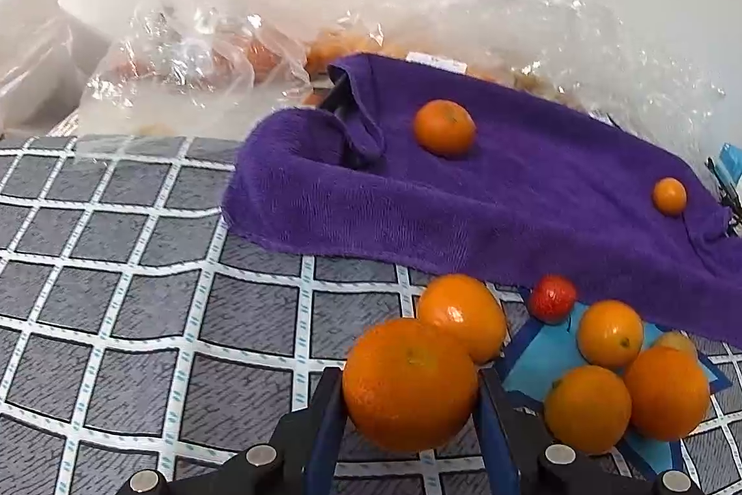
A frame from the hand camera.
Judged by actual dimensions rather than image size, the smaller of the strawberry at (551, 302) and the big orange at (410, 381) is the strawberry.
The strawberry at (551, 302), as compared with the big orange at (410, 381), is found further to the right in the image.
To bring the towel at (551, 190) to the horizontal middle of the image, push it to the left.
